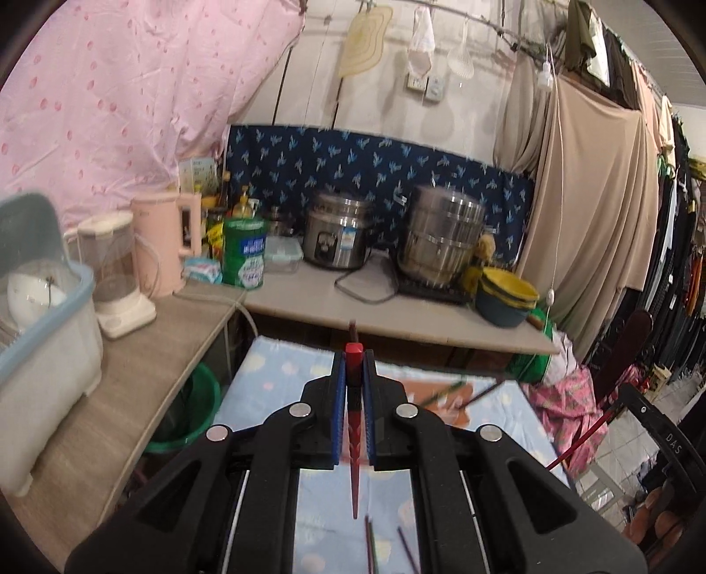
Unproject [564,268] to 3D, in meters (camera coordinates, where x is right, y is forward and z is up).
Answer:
(1.053, 1.056, 0.088)

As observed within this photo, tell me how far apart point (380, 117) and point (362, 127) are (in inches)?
3.98

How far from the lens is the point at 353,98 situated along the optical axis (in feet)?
3.407

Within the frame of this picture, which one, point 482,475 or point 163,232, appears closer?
point 482,475

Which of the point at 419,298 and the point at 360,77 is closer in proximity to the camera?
the point at 419,298

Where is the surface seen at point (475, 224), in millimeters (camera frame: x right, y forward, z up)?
(404, 820, 205)

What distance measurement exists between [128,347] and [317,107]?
1.193 meters

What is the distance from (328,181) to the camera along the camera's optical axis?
111.3 cm

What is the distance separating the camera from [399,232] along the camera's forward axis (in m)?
1.220

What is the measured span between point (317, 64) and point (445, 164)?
777mm

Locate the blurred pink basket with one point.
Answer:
(437, 400)

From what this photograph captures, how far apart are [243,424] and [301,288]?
486 millimetres

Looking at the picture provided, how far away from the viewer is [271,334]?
29.86 inches

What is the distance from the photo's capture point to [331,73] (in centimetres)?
98.1

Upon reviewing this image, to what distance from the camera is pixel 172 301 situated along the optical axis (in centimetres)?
55.0

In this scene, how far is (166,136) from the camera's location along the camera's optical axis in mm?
622

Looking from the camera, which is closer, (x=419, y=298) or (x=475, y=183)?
(x=419, y=298)

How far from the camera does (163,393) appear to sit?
330mm
